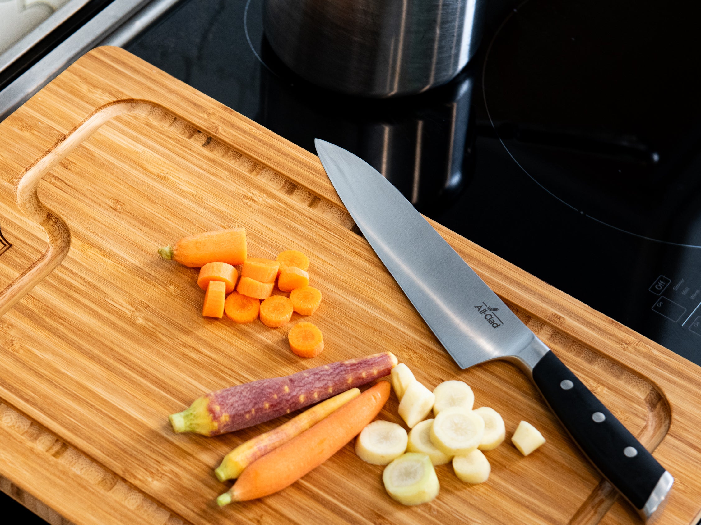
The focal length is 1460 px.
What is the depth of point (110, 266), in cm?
89.7
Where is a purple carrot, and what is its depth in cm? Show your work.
Pixel: (277, 395)
Opposite edges: (173, 426), (395, 361)
Size in the image = √((395 − 173)² + (426 − 361)²) = 231 px
Real size ≈ 13.4 cm
Distance = focal length × real size ÷ size in the image = 1460 × 13.4 ÷ 231 = 84.7 cm
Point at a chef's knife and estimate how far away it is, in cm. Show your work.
Pixel: (486, 325)
Opposite edges: (317, 139), (663, 501)
Size in the image = √((663 − 317)² + (501 − 139)²) = 501 px
Real size ≈ 30.4 cm
Distance = focal length × real size ÷ size in the image = 1460 × 30.4 ÷ 501 = 88.6 cm
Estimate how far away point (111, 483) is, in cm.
83.0
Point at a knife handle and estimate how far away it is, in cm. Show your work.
Pixel: (602, 437)
Opposite edges: (539, 361), (658, 506)
Size in the image = √((658 − 539)² + (506 − 361)²) = 188 px
Real size ≈ 10.8 cm
Distance = focal length × real size ÷ size in the image = 1460 × 10.8 ÷ 188 = 83.9 cm
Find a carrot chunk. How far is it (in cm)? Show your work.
Pixel: (209, 248)
Opposite edges: (158, 253), (247, 244)
Size in the image = √((247 − 158)² + (253 − 244)²) = 89 px
Real size ≈ 5.5 cm
Distance = focal length × real size ÷ size in the image = 1460 × 5.5 ÷ 89 = 90.2 cm
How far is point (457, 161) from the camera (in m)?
0.99
